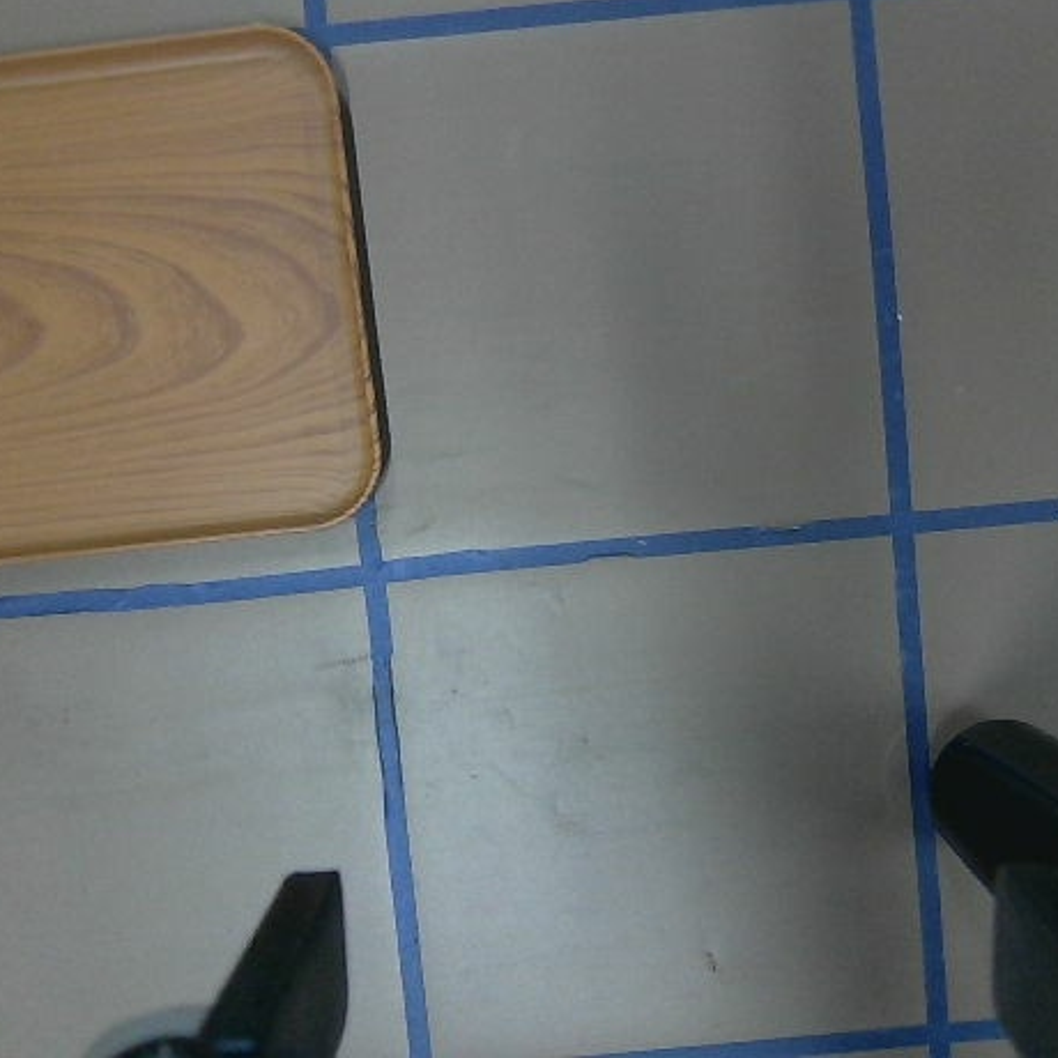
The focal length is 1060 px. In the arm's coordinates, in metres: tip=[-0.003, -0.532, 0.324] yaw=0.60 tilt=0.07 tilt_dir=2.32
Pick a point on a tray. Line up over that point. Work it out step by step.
Tray: pixel (104, 332)
Where the gripper would land: (614, 606)
Error right in the picture ≈ -0.229 m
Error up in the picture ≈ 0.126 m
Picture right, in the arm's axes = (cos(yaw), sin(yaw)) = (cos(0.60), sin(0.60)) = (0.825, 0.565)
Picture up, in the arm's axes = (-sin(yaw), cos(yaw)) = (-0.565, 0.825)
Move = error right × picture right + error up × picture up = -0.229 × (0.825, 0.565) + 0.126 × (-0.565, 0.825) = (-0.260, -0.025) m
Target = tip + move = (-0.003, -0.532) + (-0.260, -0.025) = (-0.263, -0.557) m
Length of the move = √((-0.260)² + (-0.025)²) = 0.261 m
Lined up to begin with (within 0.02 m)? 0.261 ≥ 0.02, so no
